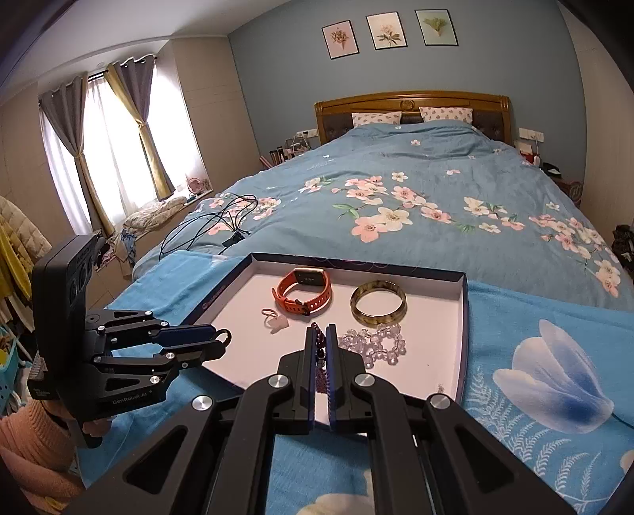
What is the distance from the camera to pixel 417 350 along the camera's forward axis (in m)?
0.207

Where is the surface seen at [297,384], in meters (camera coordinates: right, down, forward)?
(-0.008, 0.041, 0.084)

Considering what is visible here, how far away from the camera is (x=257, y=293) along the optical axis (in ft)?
1.074

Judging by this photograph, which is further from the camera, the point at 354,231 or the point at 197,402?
the point at 354,231

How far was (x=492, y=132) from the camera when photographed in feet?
4.245

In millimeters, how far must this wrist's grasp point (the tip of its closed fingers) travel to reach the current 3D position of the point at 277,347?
131

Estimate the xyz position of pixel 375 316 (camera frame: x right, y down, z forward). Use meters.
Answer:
(0.058, 0.043, 0.239)

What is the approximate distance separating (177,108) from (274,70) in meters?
1.106

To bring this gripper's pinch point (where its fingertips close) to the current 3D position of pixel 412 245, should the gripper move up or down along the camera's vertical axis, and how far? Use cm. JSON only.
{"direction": "up", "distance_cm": 9.3}

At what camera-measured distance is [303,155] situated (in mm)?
1563

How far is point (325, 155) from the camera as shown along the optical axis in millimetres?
1429

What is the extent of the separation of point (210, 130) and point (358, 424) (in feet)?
9.124

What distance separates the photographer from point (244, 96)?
2256mm

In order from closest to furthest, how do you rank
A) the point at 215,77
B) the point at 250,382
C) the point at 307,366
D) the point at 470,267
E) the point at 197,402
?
the point at 197,402, the point at 307,366, the point at 250,382, the point at 470,267, the point at 215,77

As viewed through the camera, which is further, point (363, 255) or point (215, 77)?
point (215, 77)

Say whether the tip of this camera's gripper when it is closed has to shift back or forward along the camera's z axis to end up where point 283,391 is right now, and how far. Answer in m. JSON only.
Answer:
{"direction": "back", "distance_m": 0.054}

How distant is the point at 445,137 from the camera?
1288 millimetres

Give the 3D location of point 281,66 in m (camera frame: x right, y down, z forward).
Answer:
(-0.383, -2.179, 1.840)

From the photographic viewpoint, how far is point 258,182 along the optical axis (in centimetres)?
118.2

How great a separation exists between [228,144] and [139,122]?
1.087m

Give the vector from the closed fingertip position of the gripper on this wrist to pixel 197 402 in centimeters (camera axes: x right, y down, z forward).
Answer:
(-4.0, 0.5, -6.5)

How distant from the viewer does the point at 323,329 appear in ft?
0.831

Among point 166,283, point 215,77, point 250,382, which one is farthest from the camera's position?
point 215,77

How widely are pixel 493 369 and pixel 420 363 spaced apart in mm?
72

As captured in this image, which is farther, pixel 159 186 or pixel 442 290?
pixel 159 186

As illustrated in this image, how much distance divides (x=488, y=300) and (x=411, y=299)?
91mm

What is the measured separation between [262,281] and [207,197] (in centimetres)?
235.4
